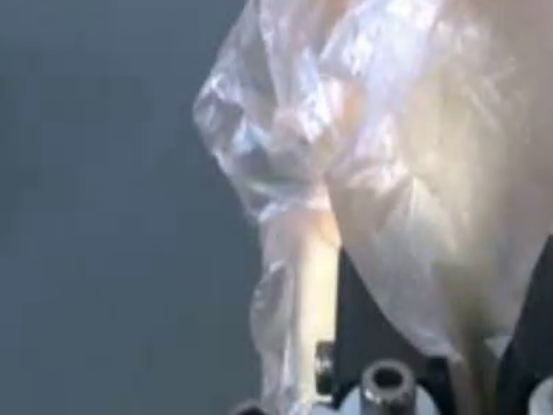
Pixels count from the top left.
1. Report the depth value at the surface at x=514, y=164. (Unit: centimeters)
~11.3 centimeters
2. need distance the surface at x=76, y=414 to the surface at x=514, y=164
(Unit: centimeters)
~13.0 centimeters
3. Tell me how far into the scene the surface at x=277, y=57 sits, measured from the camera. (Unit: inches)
~5.3 inches
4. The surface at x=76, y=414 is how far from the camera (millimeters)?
~191 millimeters
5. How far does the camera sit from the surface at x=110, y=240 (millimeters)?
~234 millimeters
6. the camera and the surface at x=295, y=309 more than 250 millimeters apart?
no
